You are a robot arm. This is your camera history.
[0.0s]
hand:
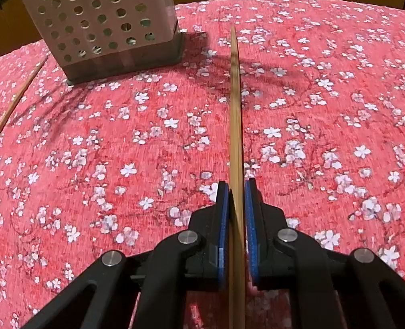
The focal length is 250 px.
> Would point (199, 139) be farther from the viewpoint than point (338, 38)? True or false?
false
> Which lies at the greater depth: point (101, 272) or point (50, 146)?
point (50, 146)
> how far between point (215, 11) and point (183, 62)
10.8 cm
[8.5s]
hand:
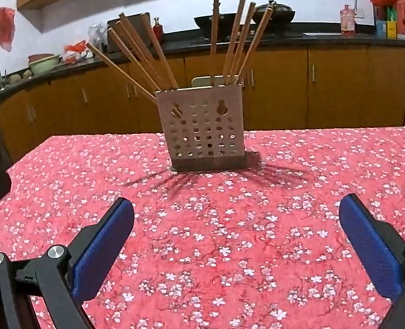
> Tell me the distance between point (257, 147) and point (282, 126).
118.0 cm
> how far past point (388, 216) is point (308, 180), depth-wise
10.5 cm
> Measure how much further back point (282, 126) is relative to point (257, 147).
108.2 cm
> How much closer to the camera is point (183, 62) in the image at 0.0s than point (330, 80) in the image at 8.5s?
112.6 cm
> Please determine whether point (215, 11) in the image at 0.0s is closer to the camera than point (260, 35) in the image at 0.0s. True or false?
false
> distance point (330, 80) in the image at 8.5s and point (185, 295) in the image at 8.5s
152.1 cm
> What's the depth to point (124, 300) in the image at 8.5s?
22.2 cm
